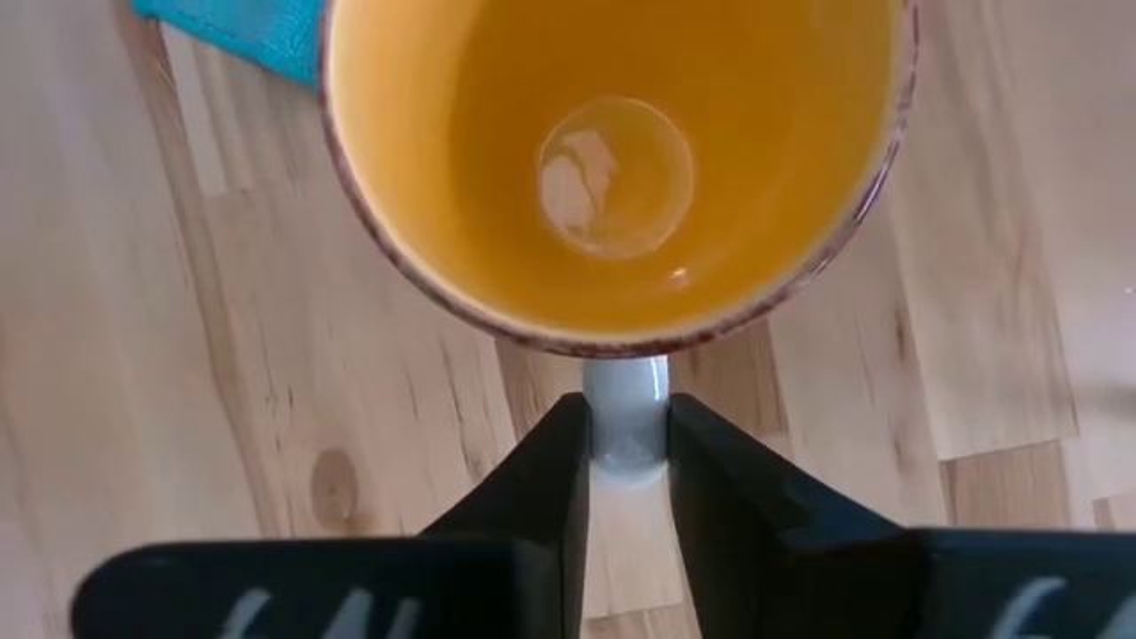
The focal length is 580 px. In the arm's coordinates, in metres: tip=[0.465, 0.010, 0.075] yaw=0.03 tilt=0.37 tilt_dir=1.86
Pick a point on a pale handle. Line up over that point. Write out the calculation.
Pale handle: pixel (625, 412)
Going straight down, the gripper lands at: (635, 417)
Offset right in the picture ≈ -0.002 m
Offset up in the picture ≈ 0.003 m
Picture right, in the arm's axes = (cos(yaw), sin(yaw)) = (cos(0.03), sin(0.03)) = (1.000, 0.030)
Picture up, in the arm's axes = (-sin(yaw), cos(yaw)) = (-0.030, 1.000)
Move = offset right · picture right + offset up · picture up = -0.002 · (1.000, 0.030) + 0.003 · (-0.030, 1.000) = (-0.002, 0.003) m
Goal = tip + move = (0.465, 0.010) + (-0.002, 0.003) = (0.463, 0.013) m
Distance to move = √((-0.002)² + 0.003²) = 0.004 m
Already lined up (within 0.02 m)? 0.004 < 0.02, so yes
